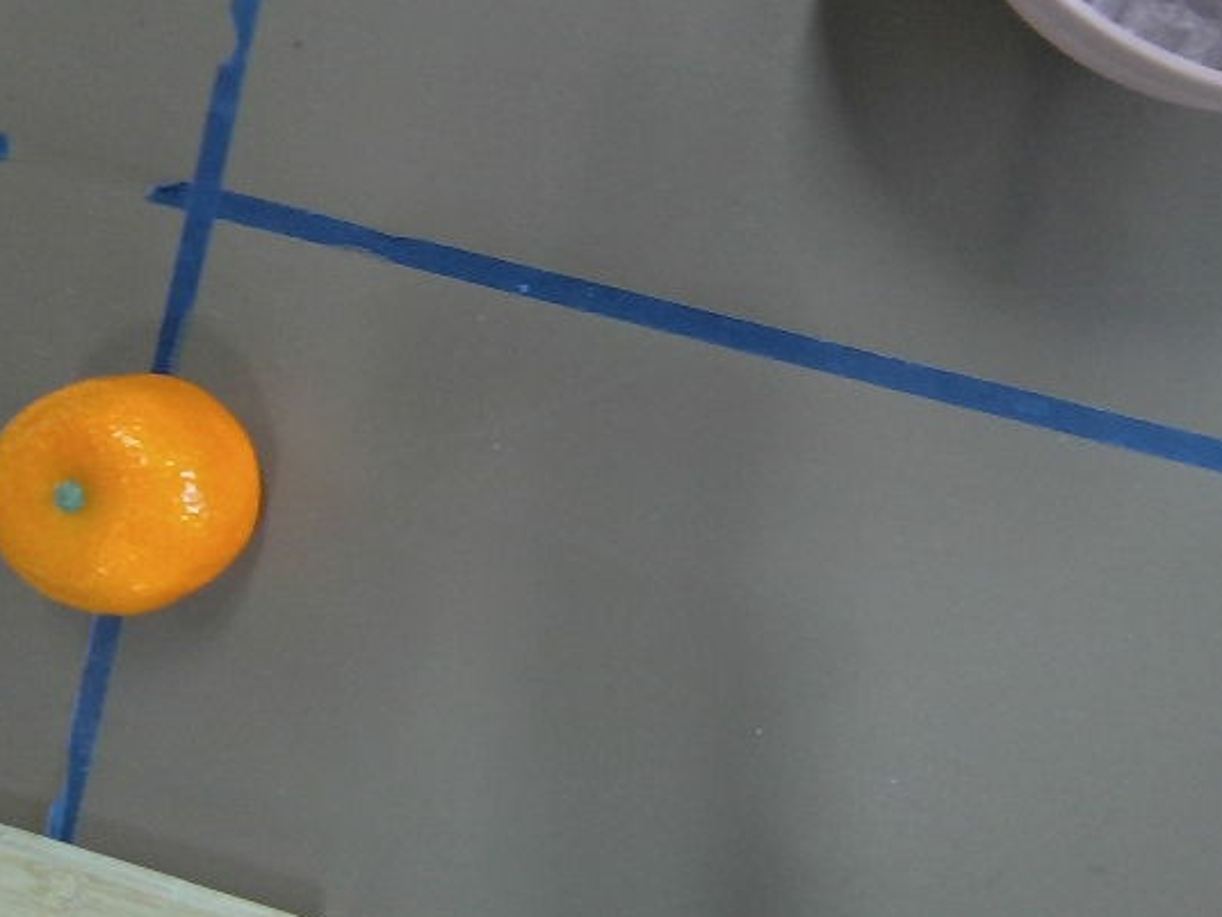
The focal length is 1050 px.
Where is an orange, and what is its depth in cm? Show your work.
Location: (124, 484)
Opposite edges: (123, 377), (123, 614)
Size in pixels = 614 - 377 = 237 px
True size ≈ 7.1 cm
Distance = focal length × true size / size in pixels = 1050 × 7.1 / 237 = 31.5 cm
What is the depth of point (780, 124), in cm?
33.6
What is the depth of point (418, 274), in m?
0.347
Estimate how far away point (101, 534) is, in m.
0.302
